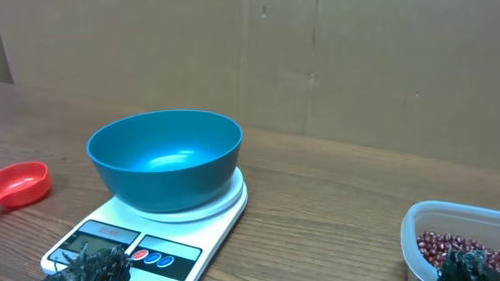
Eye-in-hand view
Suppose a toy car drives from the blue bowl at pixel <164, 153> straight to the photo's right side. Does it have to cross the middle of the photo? yes
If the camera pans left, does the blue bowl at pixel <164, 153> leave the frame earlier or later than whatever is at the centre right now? later
